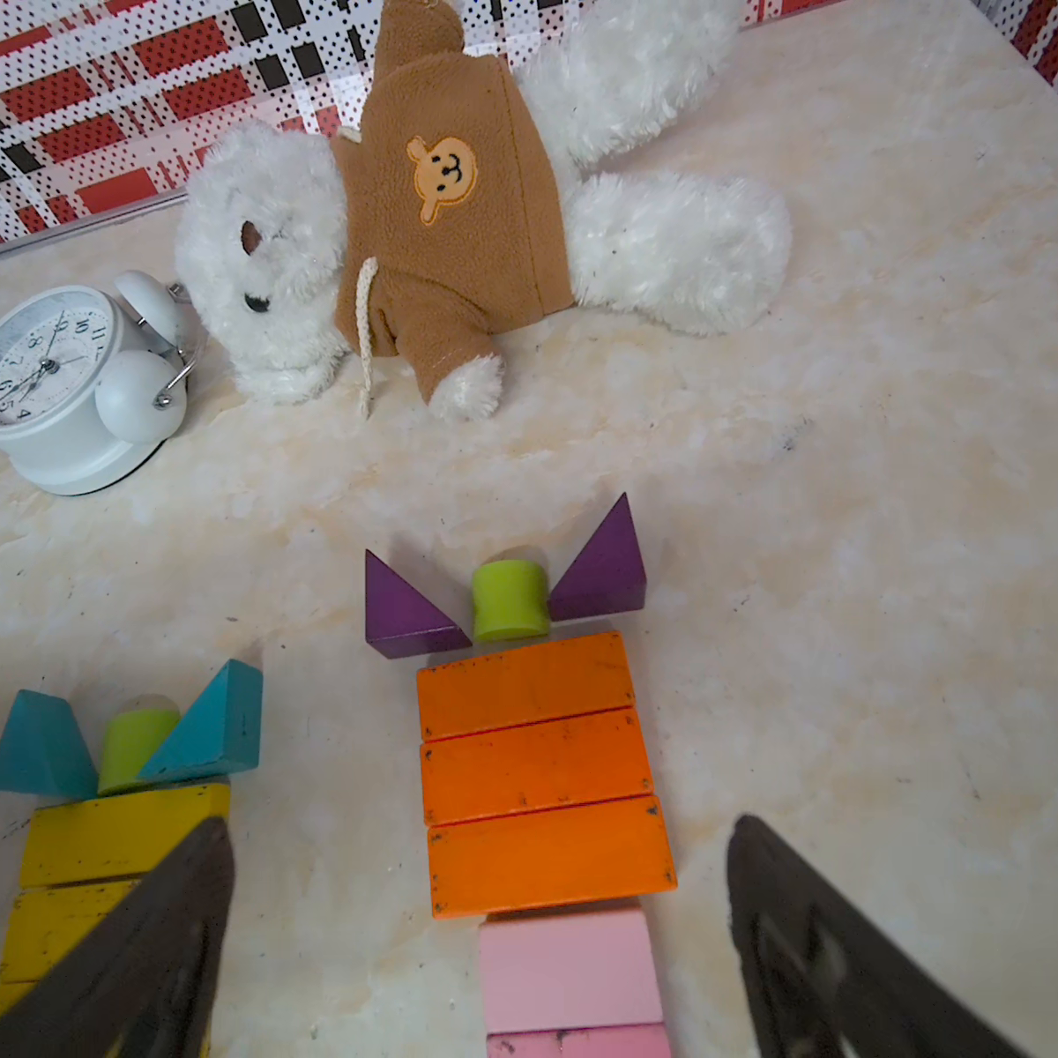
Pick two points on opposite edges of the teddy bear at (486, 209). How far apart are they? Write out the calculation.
True size ~ 29.8 cm
Opposite edges: (182, 209), (787, 209)
Size in the image = 787 - 182 = 605 px
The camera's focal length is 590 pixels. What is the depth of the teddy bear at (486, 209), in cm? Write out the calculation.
Distance from the camera = focal length * true size / size in the image = 590 * 29.8 / 605 = 29.1 cm
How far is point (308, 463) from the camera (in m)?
0.338
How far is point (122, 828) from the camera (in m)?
0.258
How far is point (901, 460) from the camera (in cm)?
27.0
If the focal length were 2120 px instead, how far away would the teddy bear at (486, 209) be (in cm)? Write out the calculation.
Distance from the camera = focal length * true size / size in the image = 2120 * 29.8 / 605 = 104.4 cm
